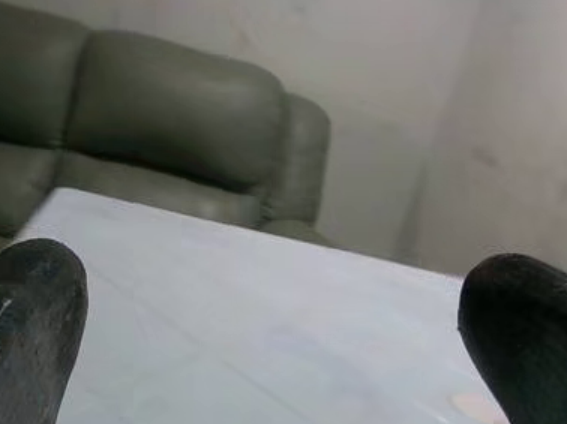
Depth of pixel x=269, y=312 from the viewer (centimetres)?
54.9 centimetres
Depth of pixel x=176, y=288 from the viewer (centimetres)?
53.8 centimetres
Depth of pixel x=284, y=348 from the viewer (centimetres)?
48.0 centimetres
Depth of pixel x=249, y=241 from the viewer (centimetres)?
76.5 centimetres
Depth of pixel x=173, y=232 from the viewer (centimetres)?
71.4 centimetres
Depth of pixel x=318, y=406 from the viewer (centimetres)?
40.3 centimetres
